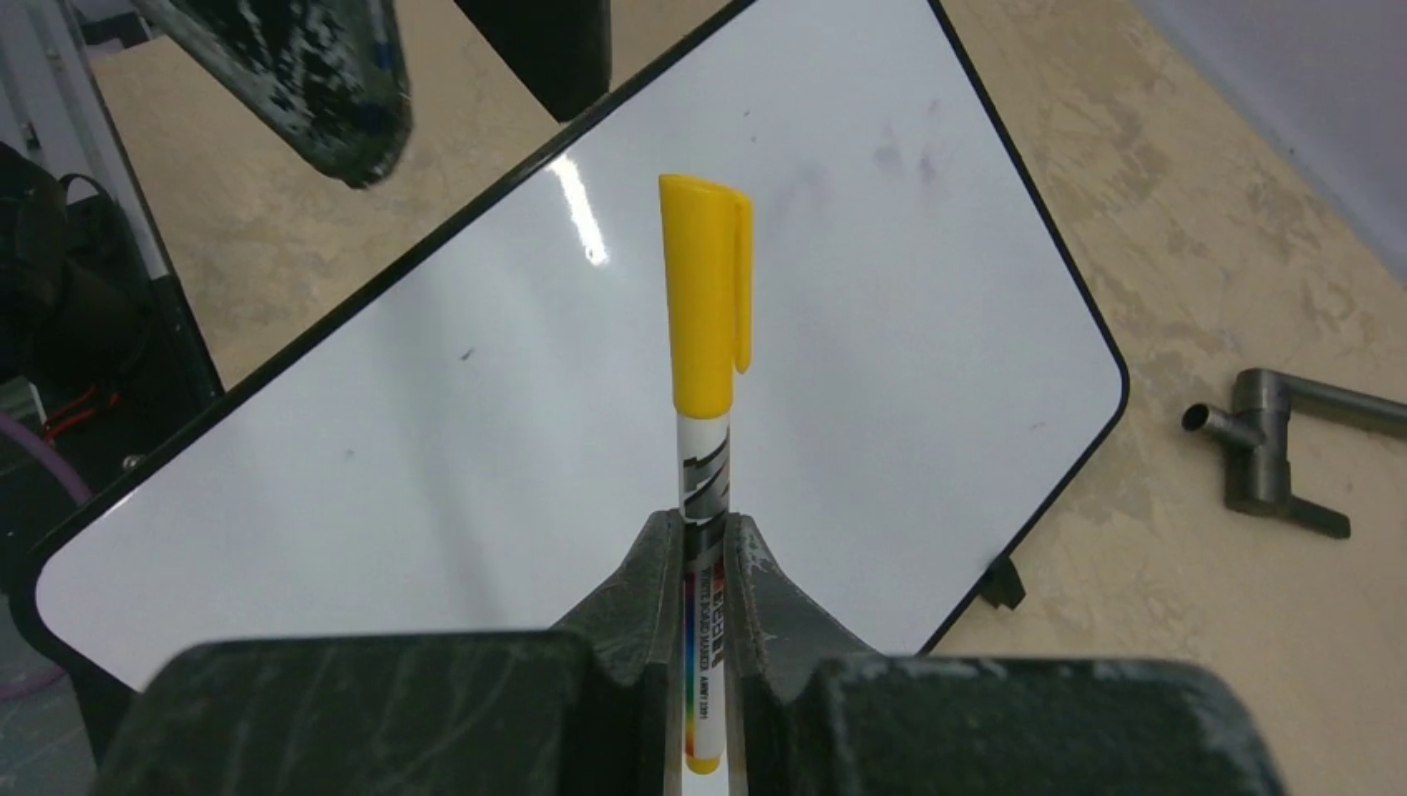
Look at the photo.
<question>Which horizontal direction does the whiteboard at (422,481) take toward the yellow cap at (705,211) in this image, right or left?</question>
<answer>right</answer>
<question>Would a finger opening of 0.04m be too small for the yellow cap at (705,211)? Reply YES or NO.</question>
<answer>NO</answer>
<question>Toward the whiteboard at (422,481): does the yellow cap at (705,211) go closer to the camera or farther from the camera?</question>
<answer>farther</answer>
